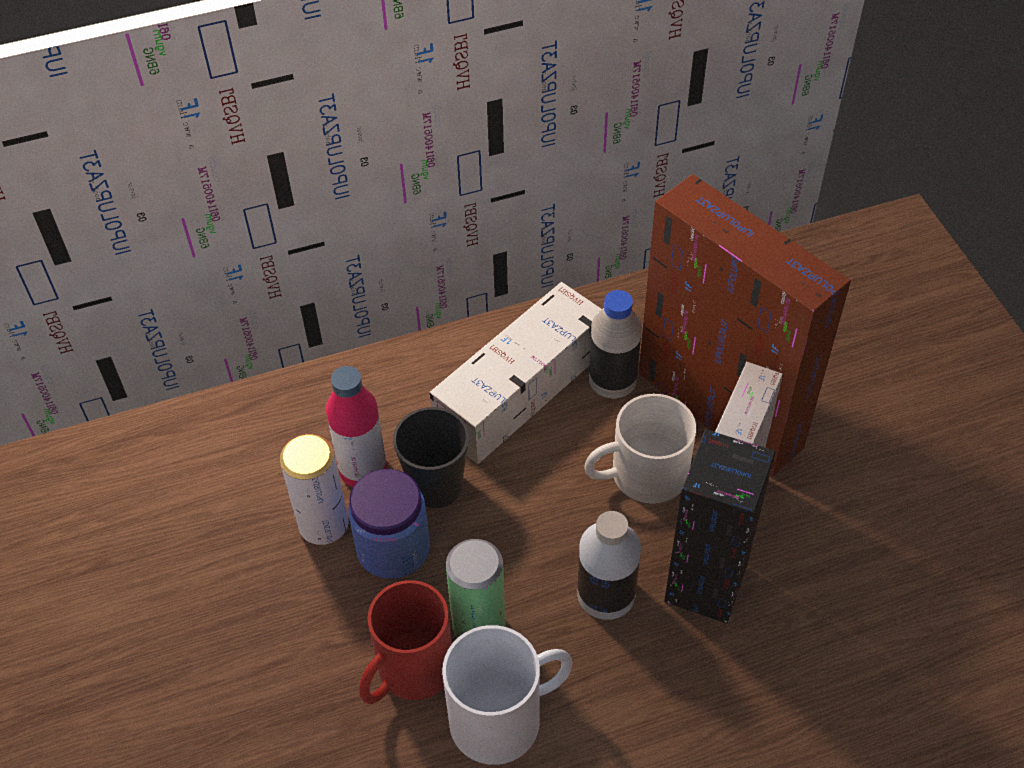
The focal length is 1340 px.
(1) Say the depth of the mug seen at (495,685).
Solution: 4.3 feet
(2) Which object, pixel (641,437) or the can seen at (475,585), has more distance to the camera?
Solution: pixel (641,437)
(3) How far is the bottle seen at (608,567) from me, looking through this camera?
Solution: 4.2 feet
